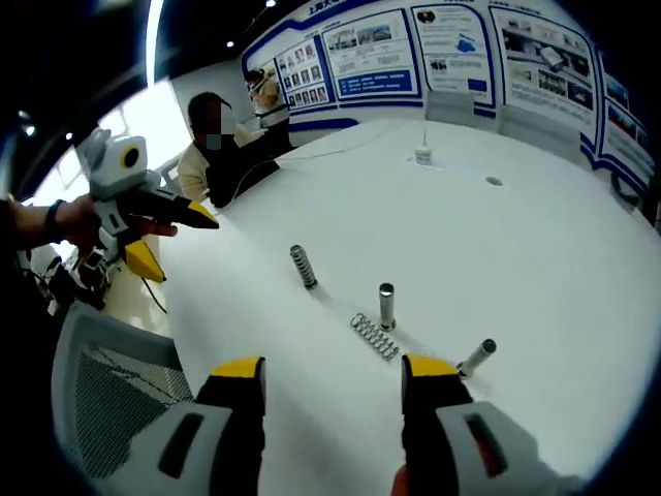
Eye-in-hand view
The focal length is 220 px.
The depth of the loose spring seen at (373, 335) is 19.1cm.
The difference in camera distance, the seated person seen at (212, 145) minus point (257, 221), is 32.2cm.
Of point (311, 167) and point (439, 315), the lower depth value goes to point (439, 315).
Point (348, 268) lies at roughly 26.2cm from the camera.
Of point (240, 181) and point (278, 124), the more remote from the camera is point (278, 124).
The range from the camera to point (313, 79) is 227.6cm.
